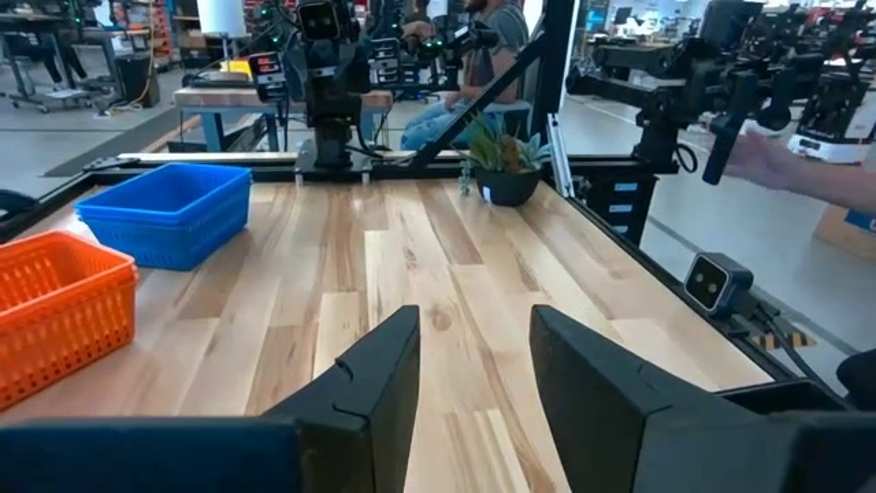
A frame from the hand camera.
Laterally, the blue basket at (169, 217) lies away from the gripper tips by 28.3 centimetres left.
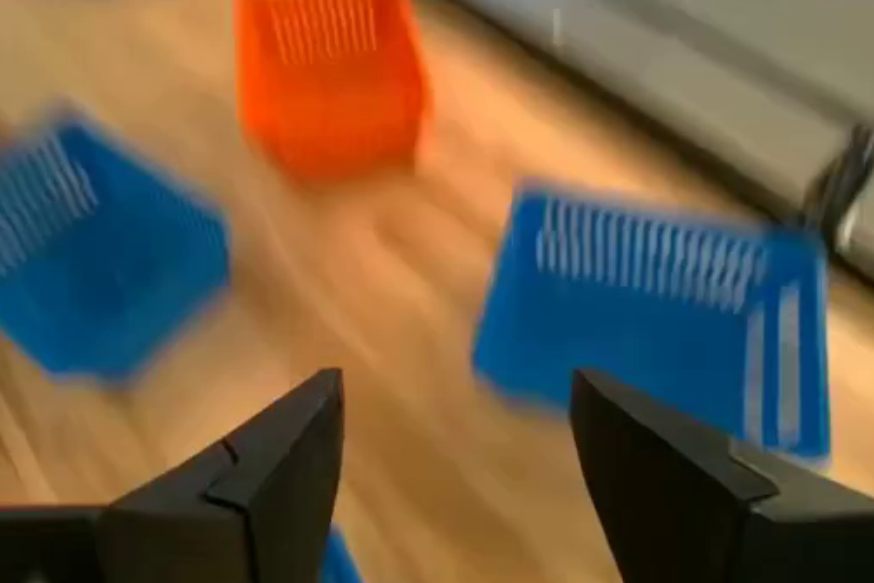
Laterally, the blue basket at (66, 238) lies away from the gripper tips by 22.8 centimetres left.
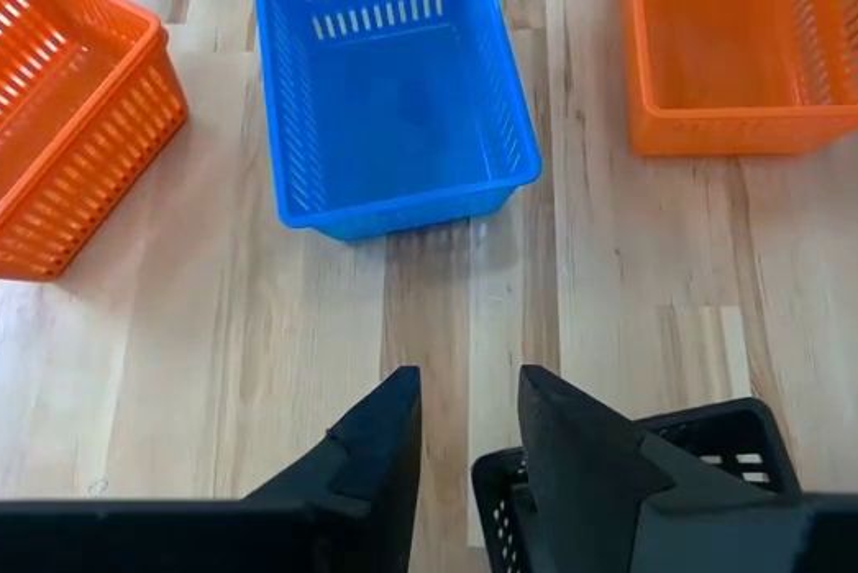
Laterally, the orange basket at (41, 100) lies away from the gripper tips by 24.8 centimetres left.
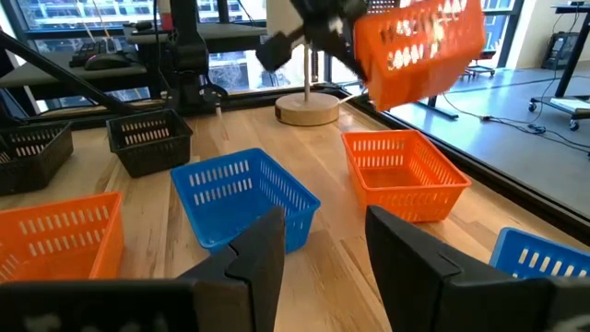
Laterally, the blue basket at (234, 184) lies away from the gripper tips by 9.5 centimetres left.
